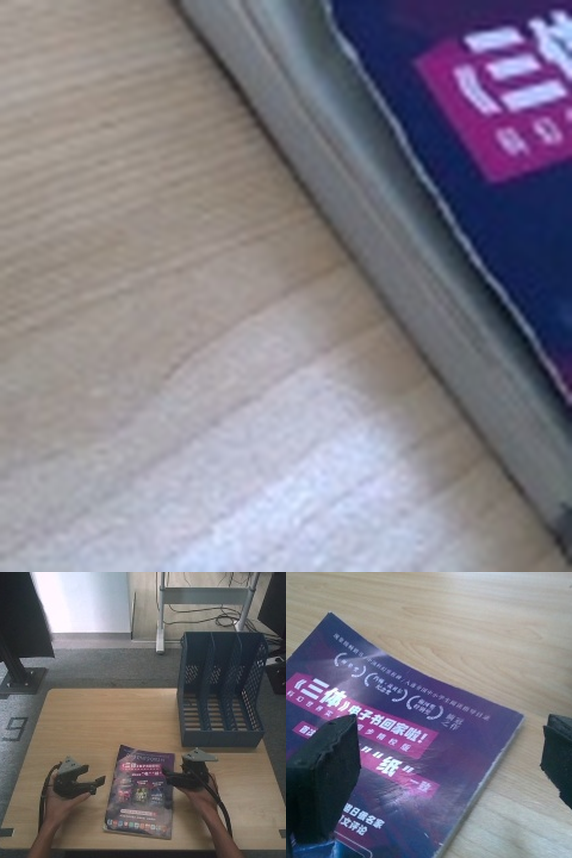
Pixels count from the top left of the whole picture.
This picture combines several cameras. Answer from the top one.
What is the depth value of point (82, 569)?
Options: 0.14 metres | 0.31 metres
0.14 metres
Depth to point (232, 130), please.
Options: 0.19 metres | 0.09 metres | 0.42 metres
0.19 metres
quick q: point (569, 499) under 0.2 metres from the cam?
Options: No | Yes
Yes
